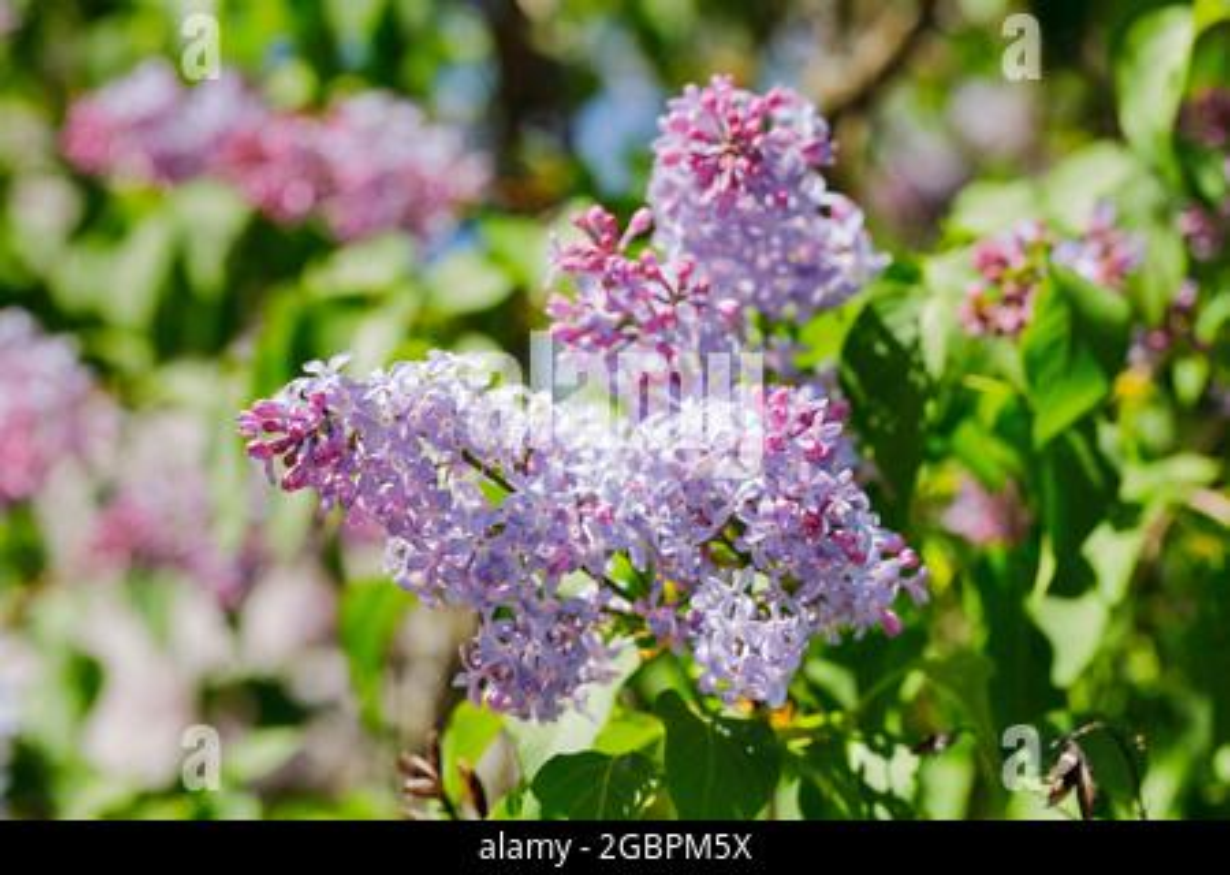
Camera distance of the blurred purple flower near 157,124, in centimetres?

Roughly 118.8cm

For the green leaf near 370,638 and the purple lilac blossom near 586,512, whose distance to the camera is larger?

The green leaf

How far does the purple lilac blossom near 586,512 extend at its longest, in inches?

Roughly 6.3in

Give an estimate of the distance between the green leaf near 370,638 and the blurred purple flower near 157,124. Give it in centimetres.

Roughly 33.2cm

